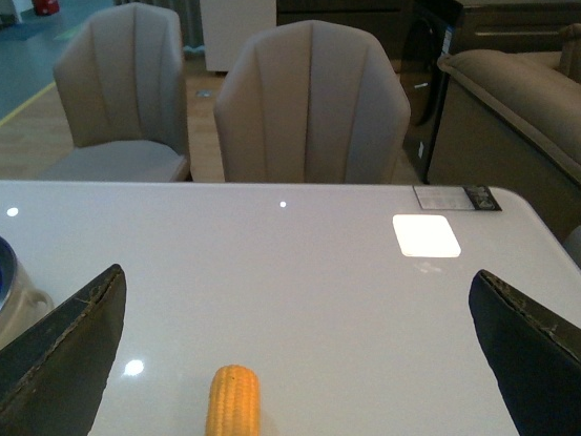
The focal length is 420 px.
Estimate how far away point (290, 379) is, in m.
0.450
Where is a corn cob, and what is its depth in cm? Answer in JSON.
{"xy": [233, 401], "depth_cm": 36.7}
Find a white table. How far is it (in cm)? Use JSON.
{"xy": [347, 330], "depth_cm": 51.1}
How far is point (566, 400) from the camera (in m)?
0.073
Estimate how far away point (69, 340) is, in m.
0.075
